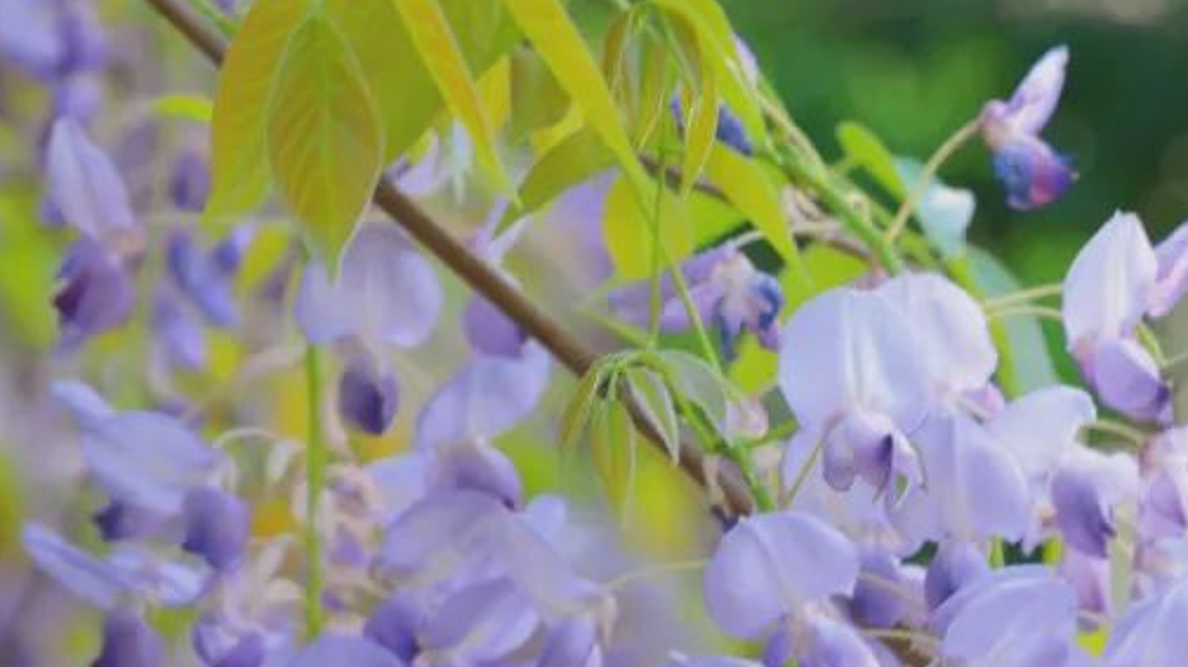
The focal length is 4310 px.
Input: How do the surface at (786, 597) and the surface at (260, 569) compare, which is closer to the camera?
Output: the surface at (786, 597)
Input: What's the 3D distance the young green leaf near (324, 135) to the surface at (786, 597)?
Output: about 92 mm
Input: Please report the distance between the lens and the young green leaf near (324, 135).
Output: about 603 mm
